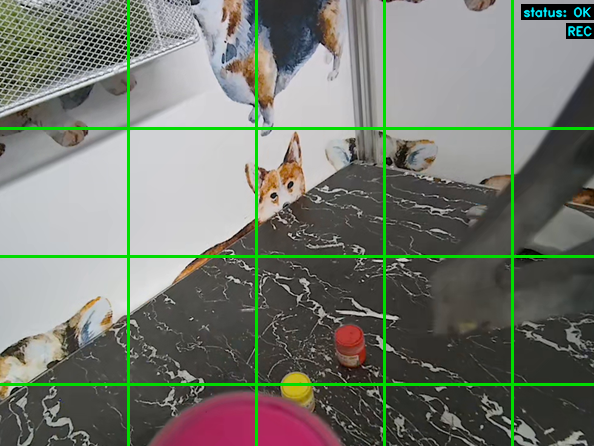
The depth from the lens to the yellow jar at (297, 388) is 412 millimetres.
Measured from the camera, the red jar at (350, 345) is 451 millimetres away.
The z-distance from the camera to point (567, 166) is 86 millimetres.
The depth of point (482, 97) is 775 millimetres.
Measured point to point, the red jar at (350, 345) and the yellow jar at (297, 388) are 78 millimetres apart.
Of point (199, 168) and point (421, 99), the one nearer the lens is point (199, 168).
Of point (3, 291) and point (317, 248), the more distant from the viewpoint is point (317, 248).
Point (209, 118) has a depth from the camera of 699 millimetres.
